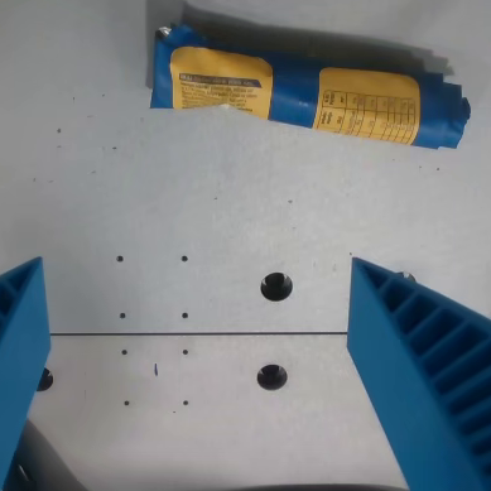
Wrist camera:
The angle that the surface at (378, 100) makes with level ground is 32 deg.
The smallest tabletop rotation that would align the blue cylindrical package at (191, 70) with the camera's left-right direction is 10 deg.
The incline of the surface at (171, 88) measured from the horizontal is 28 deg.
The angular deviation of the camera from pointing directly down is 24 deg.
